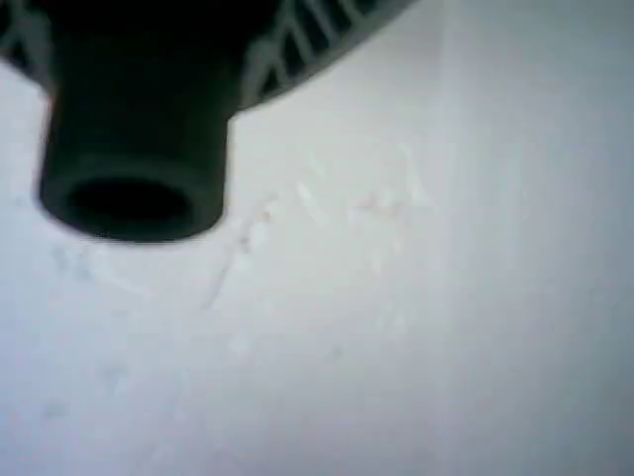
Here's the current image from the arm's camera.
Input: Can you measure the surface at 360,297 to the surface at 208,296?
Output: 7.8 centimetres
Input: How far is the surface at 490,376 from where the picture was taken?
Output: 24.1 centimetres
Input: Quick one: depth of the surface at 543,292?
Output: 23.0 centimetres
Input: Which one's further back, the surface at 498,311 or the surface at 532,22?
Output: the surface at 498,311
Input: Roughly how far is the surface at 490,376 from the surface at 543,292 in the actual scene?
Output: 5.3 centimetres
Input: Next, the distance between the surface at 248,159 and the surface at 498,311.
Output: 14.9 centimetres
